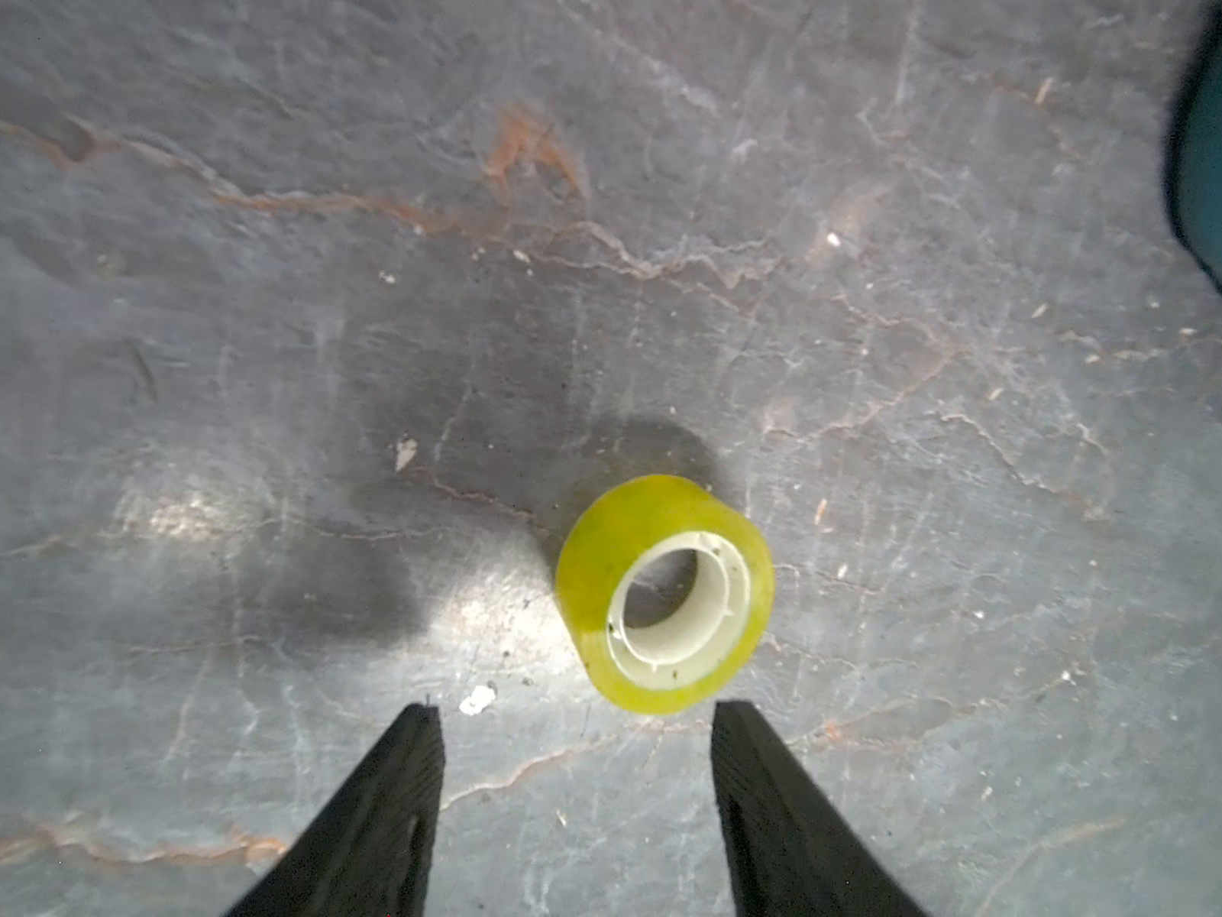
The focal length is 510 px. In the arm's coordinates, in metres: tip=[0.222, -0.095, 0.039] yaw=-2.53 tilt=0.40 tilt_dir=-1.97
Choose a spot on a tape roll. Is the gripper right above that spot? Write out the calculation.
Tape roll: at (661, 666)
Spot straight below the gripper: (524, 636)
Gap right in the image ~ 0.028 m
Gap up in the image ~ -0.004 m
Image right, in the arm's axes = (cos(yaw), sin(yaw)) = (cos(-2.53), sin(-2.53)) = (-0.819, -0.574)
Image up, in the arm's axes = (-sin(yaw), cos(yaw)) = (0.574, -0.819)
Move = gap right * image right + gap up * image up = 0.028 * (-0.819, -0.574) + (-0.004) * (0.574, -0.819) = (-0.025, -0.013) m
New position = tip + move = (0.222, -0.095) + (-0.025, -0.013) = (0.197, -0.108) m
Distance to move = sqrt((-0.025)**2 + (-0.013)**2) = 0.028 m
Lined up (within 0.02 m)? 0.028 >= 0.02, so no
